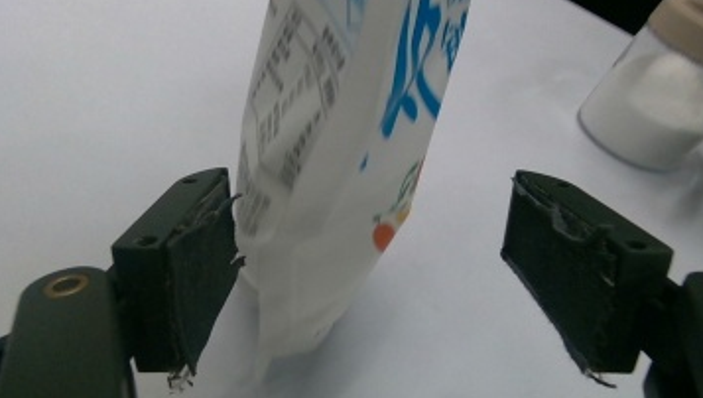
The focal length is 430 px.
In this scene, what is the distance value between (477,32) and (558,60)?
80 mm

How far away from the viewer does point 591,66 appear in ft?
1.364

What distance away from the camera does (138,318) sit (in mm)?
68

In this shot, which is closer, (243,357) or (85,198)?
(243,357)

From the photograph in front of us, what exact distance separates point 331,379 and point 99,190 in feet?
0.412

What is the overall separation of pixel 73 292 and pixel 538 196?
90mm

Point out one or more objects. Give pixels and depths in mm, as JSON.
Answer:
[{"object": "jar", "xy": [674, 81], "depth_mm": 268}, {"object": "pouch", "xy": [349, 140], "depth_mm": 100}]

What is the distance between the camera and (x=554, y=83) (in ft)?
1.208

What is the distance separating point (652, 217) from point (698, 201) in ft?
0.188

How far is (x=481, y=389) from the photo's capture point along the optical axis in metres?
0.163

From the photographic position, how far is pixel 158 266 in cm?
6.6

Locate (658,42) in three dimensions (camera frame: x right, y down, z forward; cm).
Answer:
(19.1, -9.7, 27.0)

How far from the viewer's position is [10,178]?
174 mm

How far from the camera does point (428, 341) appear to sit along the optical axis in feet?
0.563

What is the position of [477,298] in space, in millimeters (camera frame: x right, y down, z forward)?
(57, 45, 193)

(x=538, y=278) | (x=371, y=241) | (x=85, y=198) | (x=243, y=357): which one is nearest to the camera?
(x=538, y=278)

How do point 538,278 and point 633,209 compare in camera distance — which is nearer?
point 538,278

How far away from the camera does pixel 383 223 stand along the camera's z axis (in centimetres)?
12.3
